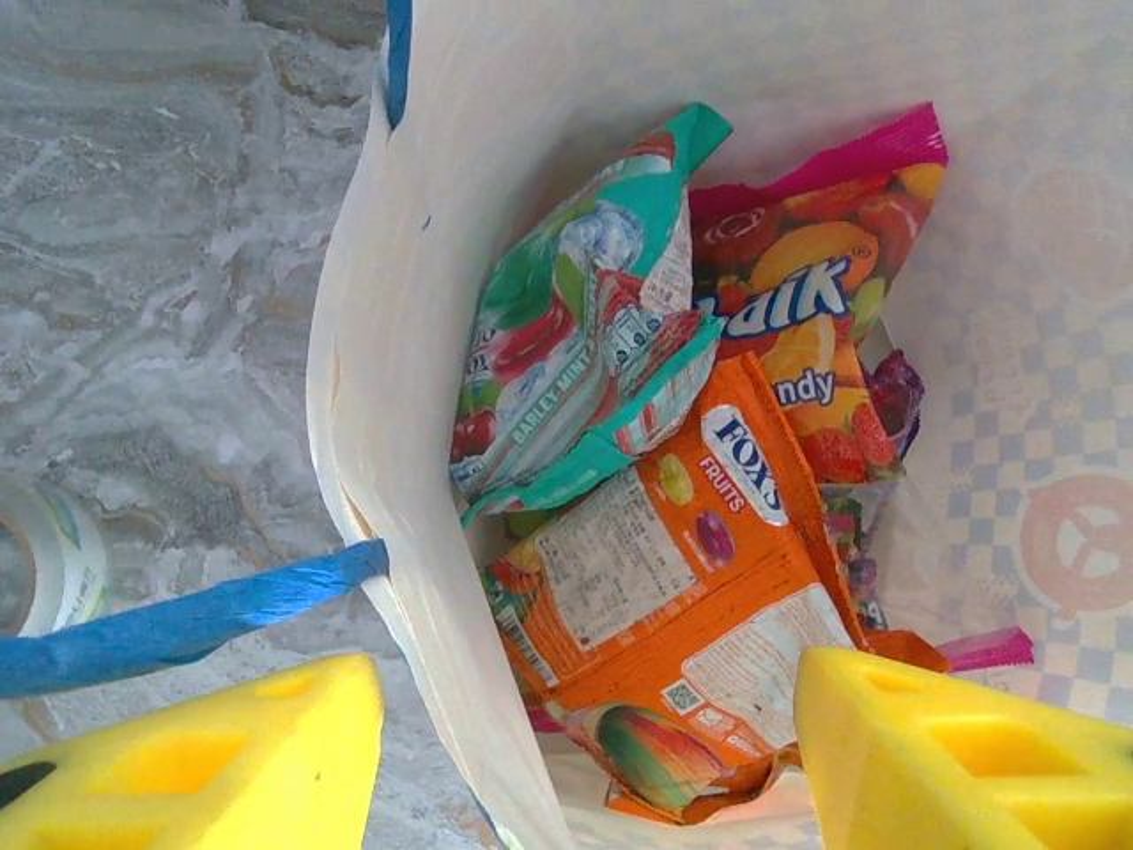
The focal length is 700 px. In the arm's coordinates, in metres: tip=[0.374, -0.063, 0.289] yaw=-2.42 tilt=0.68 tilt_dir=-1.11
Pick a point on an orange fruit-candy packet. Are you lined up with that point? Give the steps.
Orange fruit-candy packet: pixel (659, 611)
Going straight down, the gripper lands at: (485, 611)
Gap right in the picture: about 0.056 m
Gap up in the picture: about 0.001 m
Picture right, in the arm's axes = (cos(yaw), sin(yaw)) = (cos(-2.42), sin(-2.42)) = (-0.751, -0.661)
Picture up, in the arm's axes = (-sin(yaw), cos(yaw)) = (0.661, -0.751)
Move = gap right * picture right + gap up * picture up = 0.056 * (-0.751, -0.661) + 0.001 * (0.661, -0.751) = (-0.041, -0.038) m
Target = tip + move = (0.374, -0.063) + (-0.041, -0.038) = (0.333, -0.101) m
Distance to move = sqrt((-0.041)^2 + (-0.038)^2) = 0.056 m
Lined up (within 0.02 m)? 0.056 >= 0.02, so no
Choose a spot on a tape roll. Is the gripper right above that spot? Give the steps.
Tape roll: pixel (53, 549)
Going straight down, the gripper lands at: (485, 611)
Gap right in the picture: about -0.174 m
Gap up in the picture: about 0.024 m
Picture right, in the arm's axes = (cos(yaw), sin(yaw)) = (cos(-2.42), sin(-2.42)) = (-0.751, -0.661)
Picture up, in the arm's axes = (-sin(yaw), cos(yaw)) = (0.661, -0.751)
Move = gap right * picture right + gap up * picture up = -0.174 * (-0.751, -0.661) + 0.024 * (0.661, -0.751) = (0.147, 0.097) m
Target = tip + move = (0.374, -0.063) + (0.147, 0.097) = (0.521, 0.034) m
Distance to move = sqrt(0.147^2 + 0.097^2) = 0.176 m
Lined up (within 0.02 m)? 0.176 >= 0.02, so no
